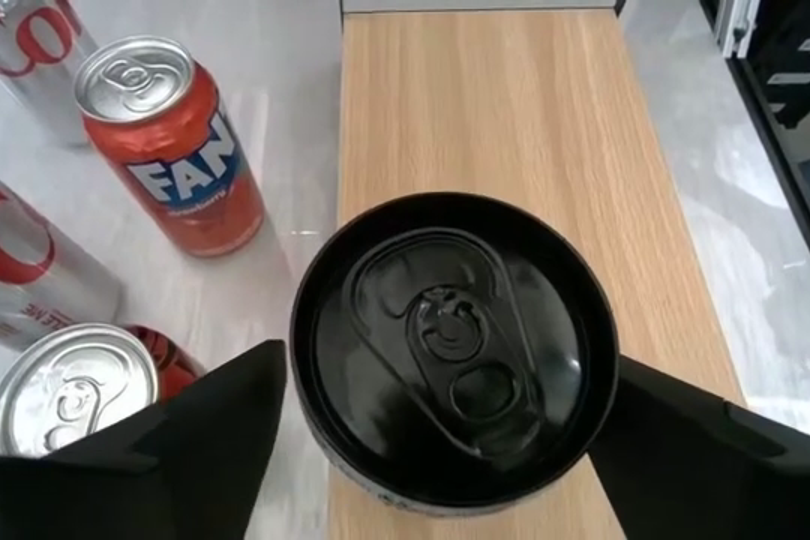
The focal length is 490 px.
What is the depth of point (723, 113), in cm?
36.3
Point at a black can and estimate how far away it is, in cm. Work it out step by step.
Pixel: (456, 345)
Endpoints: (293, 354), (617, 354)
Span in the image = 617 - 293 = 324 px
True span ≈ 5.8 cm
Depth = focal length × true span / span in the image = 490 × 5.8 / 324 = 8.8 cm
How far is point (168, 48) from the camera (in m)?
0.226
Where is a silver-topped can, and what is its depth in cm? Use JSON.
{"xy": [80, 383], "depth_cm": 16.0}
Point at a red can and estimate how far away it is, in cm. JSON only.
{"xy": [159, 132], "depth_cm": 21.4}
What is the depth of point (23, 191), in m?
0.345
